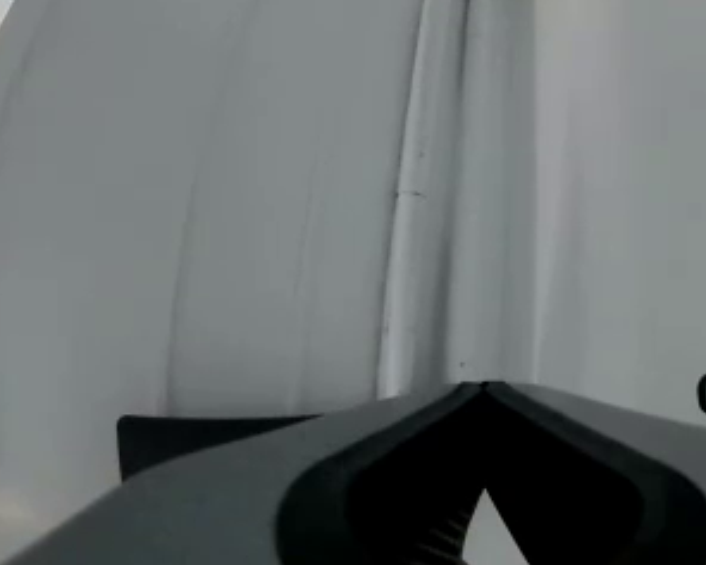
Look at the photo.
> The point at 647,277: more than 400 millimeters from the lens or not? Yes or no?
Yes
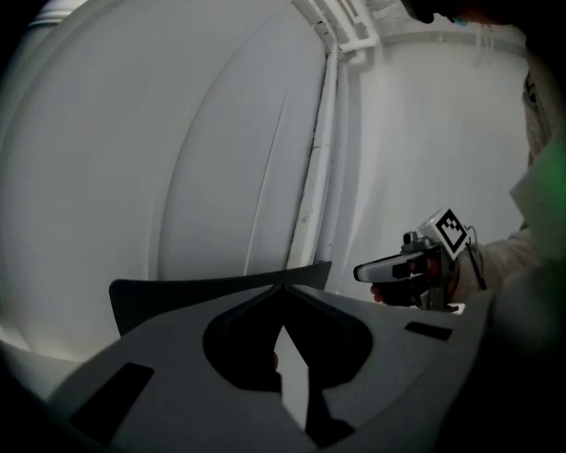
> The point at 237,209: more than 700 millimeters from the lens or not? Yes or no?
No
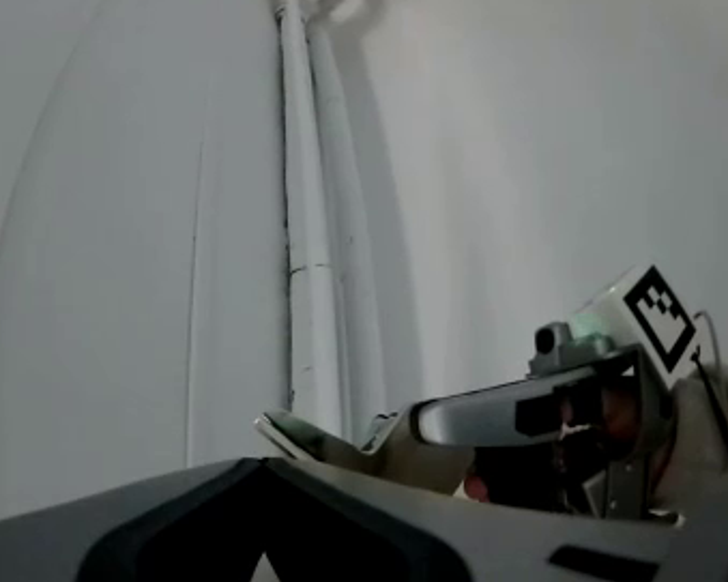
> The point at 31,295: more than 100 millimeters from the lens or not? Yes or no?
Yes
